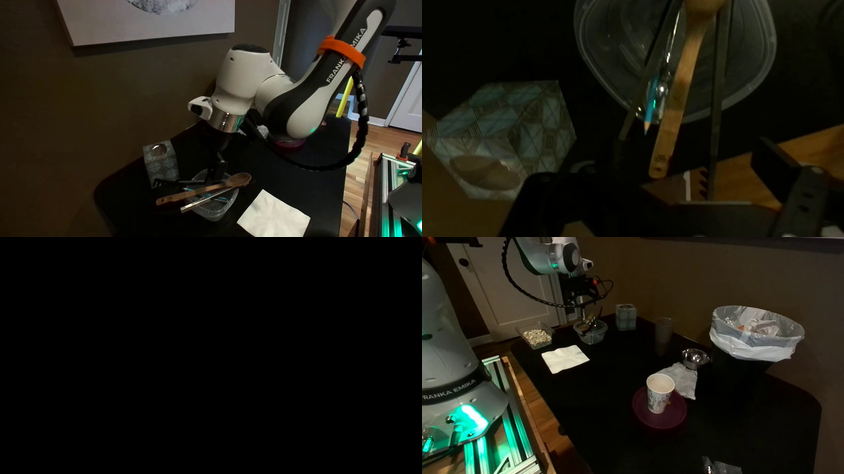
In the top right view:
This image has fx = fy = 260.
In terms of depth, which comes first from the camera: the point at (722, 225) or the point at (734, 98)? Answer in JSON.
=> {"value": "point at (722, 225)"}
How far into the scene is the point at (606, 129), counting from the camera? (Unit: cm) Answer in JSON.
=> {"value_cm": 41.0}
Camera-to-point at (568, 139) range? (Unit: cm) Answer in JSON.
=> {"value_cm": 40.0}
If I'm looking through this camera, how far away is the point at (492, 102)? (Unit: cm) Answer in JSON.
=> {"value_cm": 32.5}
